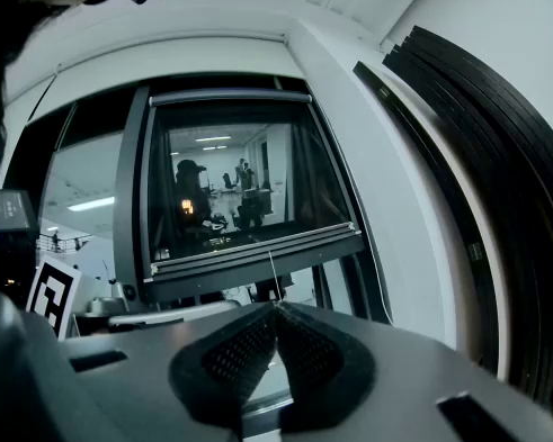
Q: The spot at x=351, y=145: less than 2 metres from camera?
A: yes
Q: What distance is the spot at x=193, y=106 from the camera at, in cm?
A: Close to 70.6 centimetres.
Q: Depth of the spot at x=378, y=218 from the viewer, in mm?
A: Depth: 661 millimetres.
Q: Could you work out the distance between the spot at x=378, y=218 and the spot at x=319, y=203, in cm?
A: About 28.0 centimetres.
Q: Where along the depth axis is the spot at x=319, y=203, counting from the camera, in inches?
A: Roughly 31.5 inches.
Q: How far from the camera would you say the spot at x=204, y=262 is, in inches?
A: 21.4 inches.
